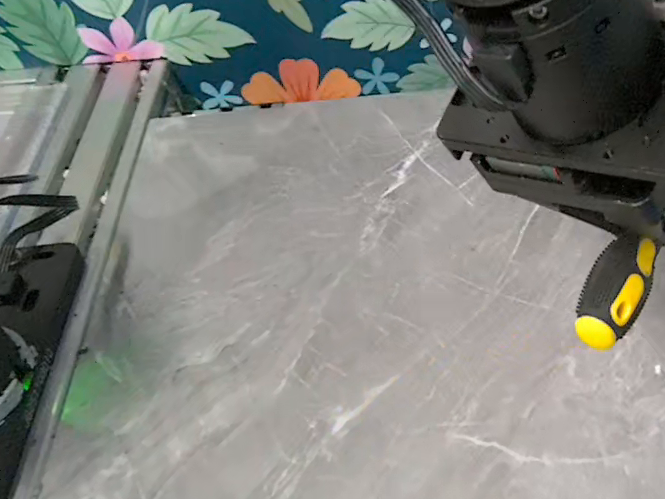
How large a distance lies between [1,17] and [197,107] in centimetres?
14.5

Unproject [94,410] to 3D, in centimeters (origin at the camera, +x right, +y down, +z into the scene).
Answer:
(-11.2, 7.9, 41.6)

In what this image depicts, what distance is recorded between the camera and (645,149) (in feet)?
0.611

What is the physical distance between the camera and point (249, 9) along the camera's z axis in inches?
24.93

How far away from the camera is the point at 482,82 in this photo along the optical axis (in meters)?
0.198

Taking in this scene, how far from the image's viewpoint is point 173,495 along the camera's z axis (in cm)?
36.7

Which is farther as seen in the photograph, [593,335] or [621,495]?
[621,495]

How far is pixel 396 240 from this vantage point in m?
0.464

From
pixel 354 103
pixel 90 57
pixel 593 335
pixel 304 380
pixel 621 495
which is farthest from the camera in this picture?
pixel 90 57

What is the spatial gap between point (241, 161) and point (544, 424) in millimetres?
308

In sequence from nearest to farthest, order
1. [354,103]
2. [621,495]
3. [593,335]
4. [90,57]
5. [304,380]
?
[593,335], [621,495], [304,380], [354,103], [90,57]

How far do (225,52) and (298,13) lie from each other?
0.239 feet

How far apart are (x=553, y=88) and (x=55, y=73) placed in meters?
0.573

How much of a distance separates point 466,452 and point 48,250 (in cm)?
28.9

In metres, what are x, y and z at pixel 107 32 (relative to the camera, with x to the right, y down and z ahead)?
(-0.168, -0.168, 0.665)

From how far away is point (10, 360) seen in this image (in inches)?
16.32

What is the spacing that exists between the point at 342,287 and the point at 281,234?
66 mm

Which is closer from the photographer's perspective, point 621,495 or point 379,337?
point 621,495

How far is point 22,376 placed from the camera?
1.394 feet

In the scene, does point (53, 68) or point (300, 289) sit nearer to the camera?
point (300, 289)

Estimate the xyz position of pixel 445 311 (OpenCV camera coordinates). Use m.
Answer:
(0.069, 0.035, 0.412)

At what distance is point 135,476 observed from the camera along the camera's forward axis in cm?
38.0

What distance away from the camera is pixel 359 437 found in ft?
1.195
